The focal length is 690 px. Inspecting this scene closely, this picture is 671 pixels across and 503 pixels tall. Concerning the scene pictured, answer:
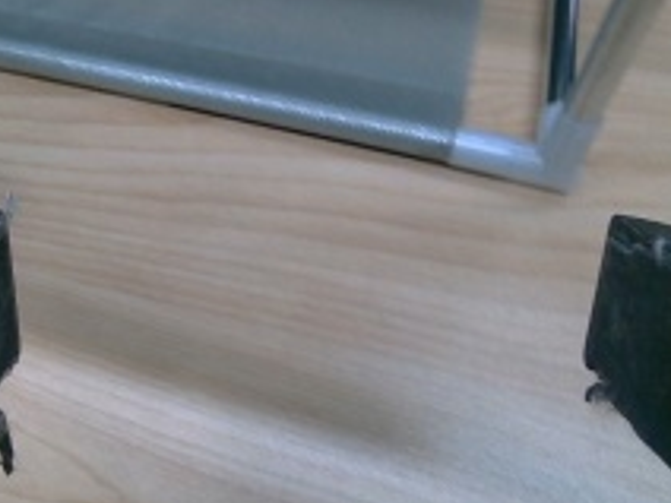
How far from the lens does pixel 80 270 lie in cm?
17.6

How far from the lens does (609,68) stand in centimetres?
17.1

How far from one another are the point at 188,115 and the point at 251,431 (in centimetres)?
10.5

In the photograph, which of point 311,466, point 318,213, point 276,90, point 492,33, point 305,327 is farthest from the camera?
point 492,33

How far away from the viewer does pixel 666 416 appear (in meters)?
0.089

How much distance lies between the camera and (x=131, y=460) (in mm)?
148

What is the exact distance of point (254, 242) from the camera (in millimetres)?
187

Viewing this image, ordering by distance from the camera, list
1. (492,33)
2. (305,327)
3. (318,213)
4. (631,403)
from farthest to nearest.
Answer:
1. (492,33)
2. (318,213)
3. (305,327)
4. (631,403)

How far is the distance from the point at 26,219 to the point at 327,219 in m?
0.085

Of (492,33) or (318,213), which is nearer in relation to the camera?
(318,213)

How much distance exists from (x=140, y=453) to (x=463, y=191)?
0.375 ft

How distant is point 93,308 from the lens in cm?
17.0

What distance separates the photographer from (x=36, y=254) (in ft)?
0.582

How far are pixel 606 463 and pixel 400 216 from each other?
0.255ft

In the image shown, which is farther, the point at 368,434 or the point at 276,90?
the point at 276,90

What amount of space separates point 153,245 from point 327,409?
0.064 meters

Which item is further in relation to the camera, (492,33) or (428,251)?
(492,33)

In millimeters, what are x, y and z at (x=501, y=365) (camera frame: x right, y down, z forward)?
(39, 27, 172)

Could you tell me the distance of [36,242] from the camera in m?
0.180

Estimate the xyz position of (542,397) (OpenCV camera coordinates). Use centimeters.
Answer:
(4.7, 3.3, 16.8)

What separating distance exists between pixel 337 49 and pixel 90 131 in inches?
3.50

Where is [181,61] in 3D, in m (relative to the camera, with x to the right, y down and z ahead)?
(-0.051, -0.064, 0.223)

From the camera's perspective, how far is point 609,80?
17.4cm
